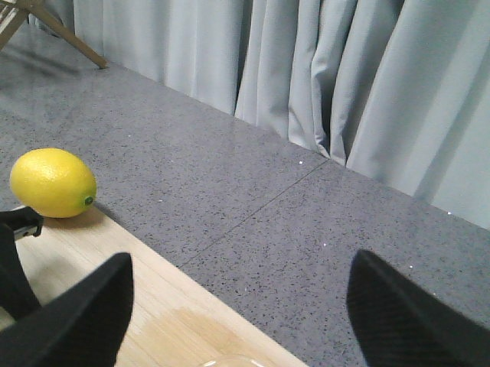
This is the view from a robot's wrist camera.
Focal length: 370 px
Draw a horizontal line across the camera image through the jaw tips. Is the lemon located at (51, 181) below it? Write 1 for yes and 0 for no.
0.

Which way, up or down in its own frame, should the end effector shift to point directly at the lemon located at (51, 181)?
Down.

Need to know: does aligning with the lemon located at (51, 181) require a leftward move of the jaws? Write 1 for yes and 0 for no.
1

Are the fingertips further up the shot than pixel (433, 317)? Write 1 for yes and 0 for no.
1.

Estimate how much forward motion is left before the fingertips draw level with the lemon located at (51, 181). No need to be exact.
22cm.

